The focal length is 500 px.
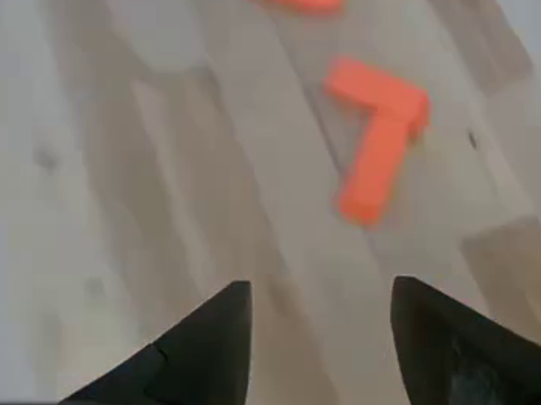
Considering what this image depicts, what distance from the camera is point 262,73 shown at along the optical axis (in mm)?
293

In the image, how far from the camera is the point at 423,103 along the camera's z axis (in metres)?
0.277

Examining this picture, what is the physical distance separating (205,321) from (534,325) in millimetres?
223

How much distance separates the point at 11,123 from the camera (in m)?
0.283

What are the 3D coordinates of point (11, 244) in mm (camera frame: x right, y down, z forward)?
(-134, 22, 261)

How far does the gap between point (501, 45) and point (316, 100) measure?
0.120 meters

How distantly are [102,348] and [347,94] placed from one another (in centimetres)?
18.4

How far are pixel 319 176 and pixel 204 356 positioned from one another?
0.210 metres

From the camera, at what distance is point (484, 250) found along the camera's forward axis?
0.260 m

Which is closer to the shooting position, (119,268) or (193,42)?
(119,268)

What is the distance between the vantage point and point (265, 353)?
0.800 feet

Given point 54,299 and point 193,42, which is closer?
point 54,299

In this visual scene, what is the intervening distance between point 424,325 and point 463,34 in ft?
0.867

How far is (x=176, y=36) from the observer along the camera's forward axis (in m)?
0.301

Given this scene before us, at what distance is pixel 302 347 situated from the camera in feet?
0.804

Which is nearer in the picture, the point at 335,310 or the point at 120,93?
the point at 335,310

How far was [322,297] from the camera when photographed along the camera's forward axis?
0.252m

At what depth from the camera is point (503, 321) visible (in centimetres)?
24.8

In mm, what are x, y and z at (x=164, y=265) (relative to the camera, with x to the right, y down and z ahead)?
(-54, 33, 257)

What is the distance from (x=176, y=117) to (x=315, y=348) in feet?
0.482

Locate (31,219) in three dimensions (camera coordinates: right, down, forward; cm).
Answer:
(-12.6, 0.9, 26.5)
